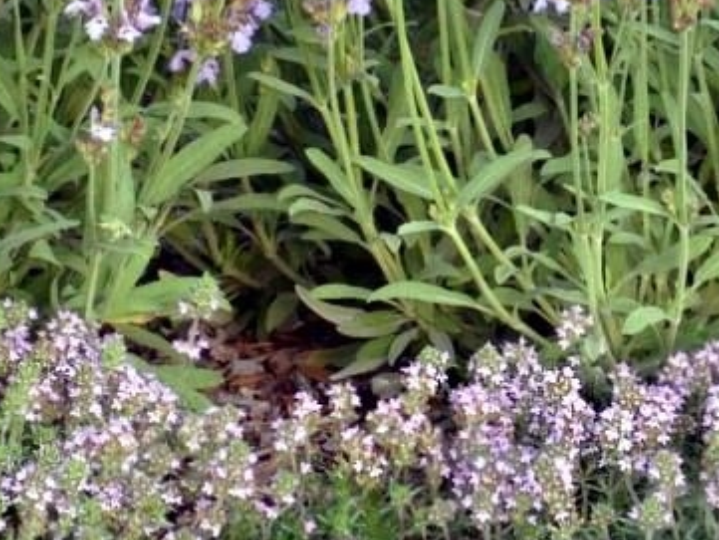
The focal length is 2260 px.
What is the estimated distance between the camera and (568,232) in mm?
4730

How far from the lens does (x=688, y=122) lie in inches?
193

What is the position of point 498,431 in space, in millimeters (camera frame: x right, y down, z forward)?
(274, 317, 4448)

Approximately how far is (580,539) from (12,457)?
3.51 ft

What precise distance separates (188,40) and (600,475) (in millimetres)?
1188

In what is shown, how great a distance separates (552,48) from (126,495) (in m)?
1.40

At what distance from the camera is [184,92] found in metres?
4.52

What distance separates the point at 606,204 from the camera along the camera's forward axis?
4.64 metres

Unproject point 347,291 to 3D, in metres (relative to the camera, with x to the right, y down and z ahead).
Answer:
(-0.03, 0.05, 4.83)

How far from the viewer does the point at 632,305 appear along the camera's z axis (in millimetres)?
4693

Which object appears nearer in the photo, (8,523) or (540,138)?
(8,523)

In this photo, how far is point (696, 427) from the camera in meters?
4.53

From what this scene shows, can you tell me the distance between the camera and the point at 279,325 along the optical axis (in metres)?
5.27

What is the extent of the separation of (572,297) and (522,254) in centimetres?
15

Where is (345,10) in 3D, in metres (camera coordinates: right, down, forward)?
(-0.03, -0.51, 4.41)

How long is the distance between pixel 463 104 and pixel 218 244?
0.73 meters

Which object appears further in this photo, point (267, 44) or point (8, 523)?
point (267, 44)

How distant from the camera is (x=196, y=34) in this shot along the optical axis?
4.37 metres

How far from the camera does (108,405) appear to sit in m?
4.42

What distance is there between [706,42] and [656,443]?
93cm

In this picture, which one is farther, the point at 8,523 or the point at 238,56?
the point at 238,56
